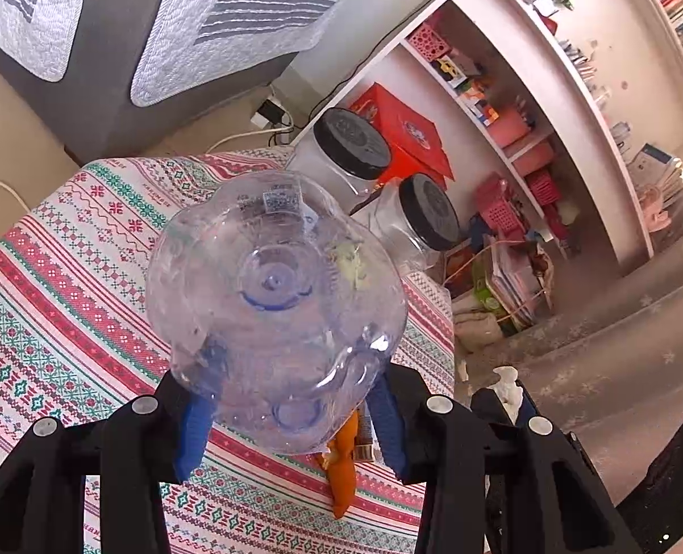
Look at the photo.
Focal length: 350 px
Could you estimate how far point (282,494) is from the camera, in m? 0.295 metres
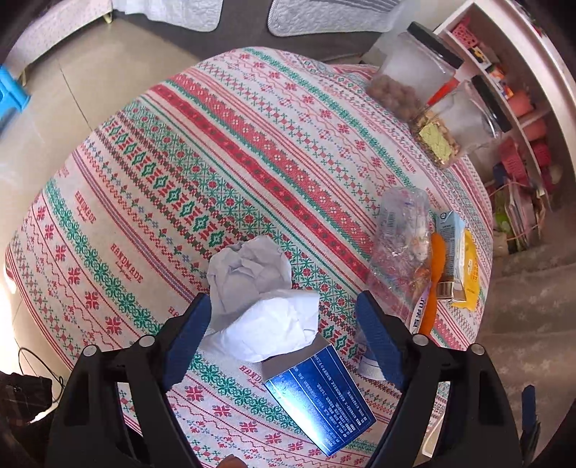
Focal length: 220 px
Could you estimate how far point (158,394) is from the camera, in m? 0.046 metres
